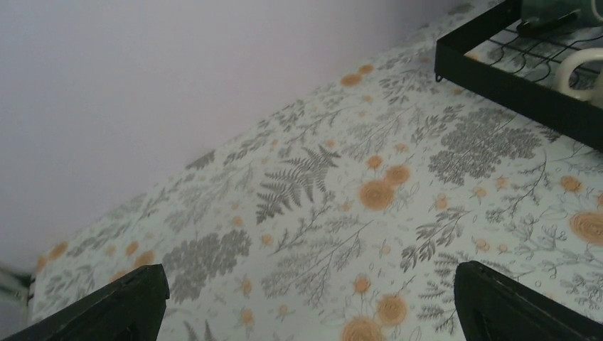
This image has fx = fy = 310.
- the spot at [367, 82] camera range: 55.8 centimetres
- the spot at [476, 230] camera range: 33.4 centimetres
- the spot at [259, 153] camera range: 50.9 centimetres
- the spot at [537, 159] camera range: 37.0 centimetres
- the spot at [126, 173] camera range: 49.1 centimetres
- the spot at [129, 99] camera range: 43.1 centimetres
